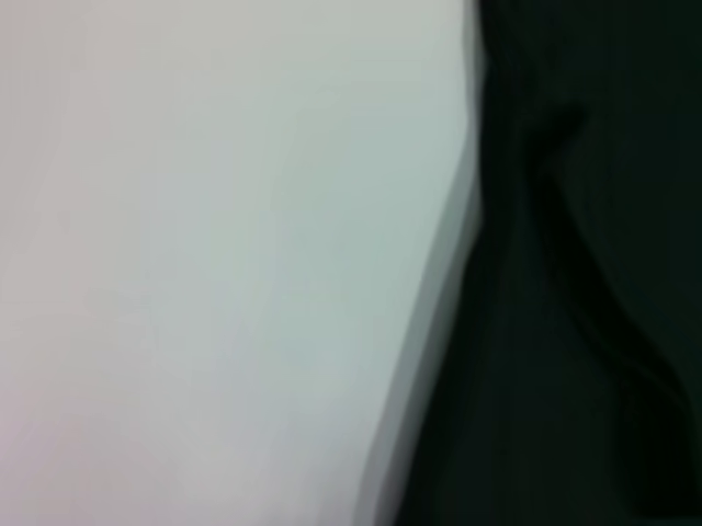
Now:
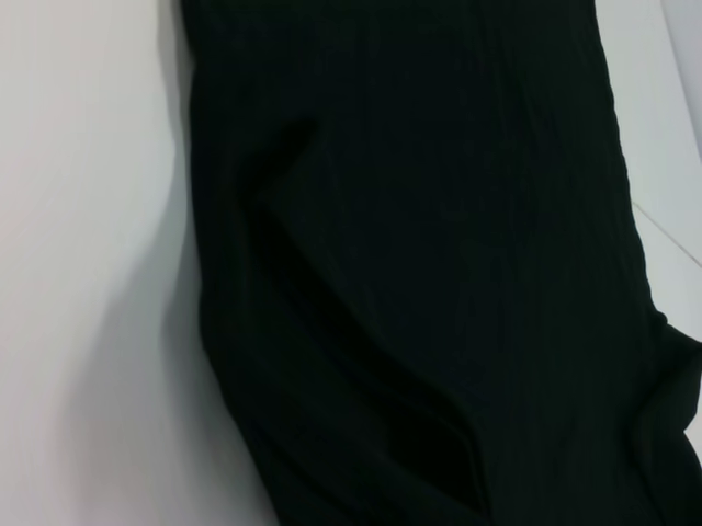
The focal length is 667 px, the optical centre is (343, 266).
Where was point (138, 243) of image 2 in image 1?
[443, 192]
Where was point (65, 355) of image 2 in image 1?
[397, 266]
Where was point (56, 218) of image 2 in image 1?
[396, 164]
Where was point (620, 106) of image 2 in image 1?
out of view
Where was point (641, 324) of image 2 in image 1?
out of view
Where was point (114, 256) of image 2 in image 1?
[428, 200]
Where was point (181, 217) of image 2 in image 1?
[471, 177]
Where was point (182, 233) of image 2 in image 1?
[471, 190]
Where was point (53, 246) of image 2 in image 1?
[393, 184]
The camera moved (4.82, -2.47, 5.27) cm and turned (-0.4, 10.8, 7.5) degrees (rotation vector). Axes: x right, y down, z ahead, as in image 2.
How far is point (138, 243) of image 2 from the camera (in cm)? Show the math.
Same point in image 1: (443, 192)
Lens distortion: small
Without the rotation = (443, 192) rotated by (0.4, -10.8, -7.5) degrees = (306, 184)
Parallax in x = 306 - 138 = 168 px
Pixels from centre = 306 - 343 = -37 px
Depth = (focal length × move right - pixels from centre × move ahead) / parallax = (667 × 4.82 - (-37) × 5.27) / 168 = (3214.94 - (-194.99)) / 168 = 3409.93 / 168 = 20.3 cm
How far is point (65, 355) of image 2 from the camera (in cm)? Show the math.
Same point in image 1: (397, 266)
Lens distortion: small
Without the rotation = (397, 266) rotated by (0.4, -10.8, -7.5) degrees = (270, 263)
Parallax in x = 270 - 65 = 205 px
Pixels from centre = 270 - 343 = -73 px
Depth = (focal length × move right - pixels from centre × move ahead) / parallax = (667 × 4.82 - (-73) × 5.27) / 205 = (3214.94 - (-384.71)) / 205 = 3599.65 / 205 = 17.6 cm
